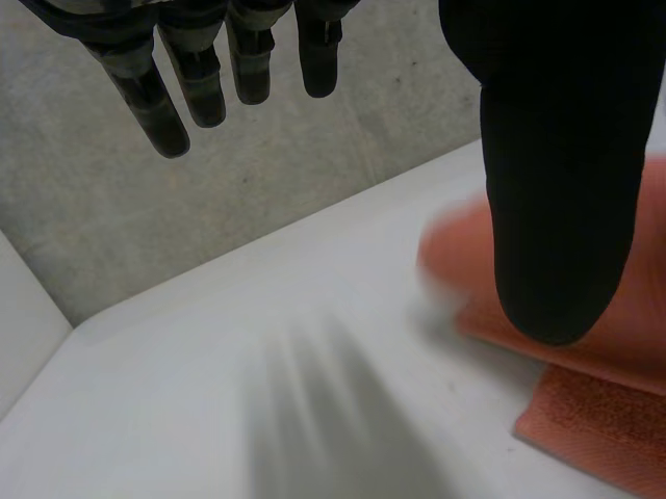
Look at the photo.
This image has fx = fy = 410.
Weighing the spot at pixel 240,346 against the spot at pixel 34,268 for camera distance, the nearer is the spot at pixel 240,346.
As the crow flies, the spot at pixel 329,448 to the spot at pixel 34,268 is 61cm.
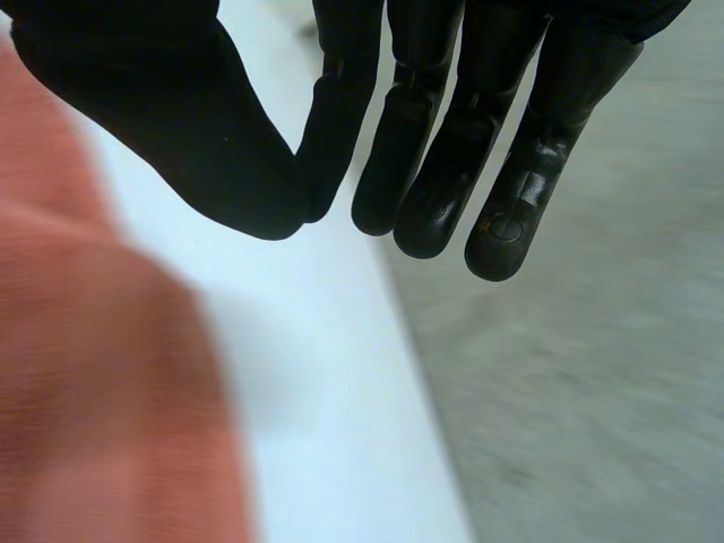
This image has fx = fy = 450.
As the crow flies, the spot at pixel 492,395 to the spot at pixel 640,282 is 20cm.
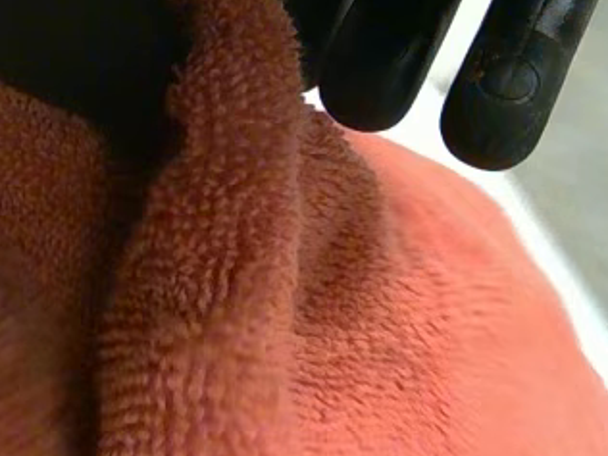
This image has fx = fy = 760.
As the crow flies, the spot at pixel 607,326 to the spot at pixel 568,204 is 13cm.
